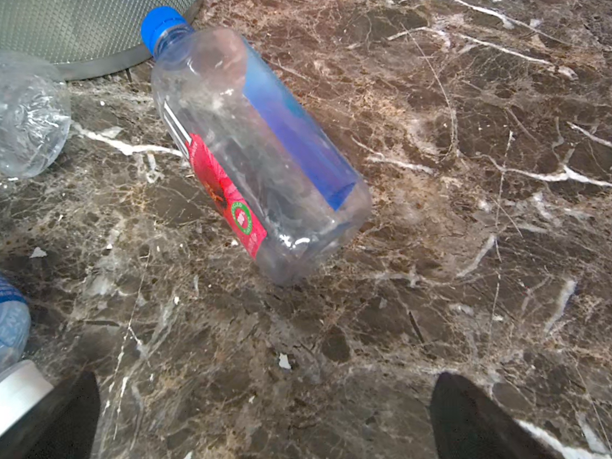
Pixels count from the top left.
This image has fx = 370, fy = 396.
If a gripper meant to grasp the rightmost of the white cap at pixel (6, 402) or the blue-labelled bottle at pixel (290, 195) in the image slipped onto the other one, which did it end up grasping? the white cap
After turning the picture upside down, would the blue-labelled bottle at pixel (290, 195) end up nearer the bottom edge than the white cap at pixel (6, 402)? yes
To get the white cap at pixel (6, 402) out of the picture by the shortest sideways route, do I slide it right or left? left
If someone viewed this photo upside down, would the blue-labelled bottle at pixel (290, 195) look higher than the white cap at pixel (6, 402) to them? no
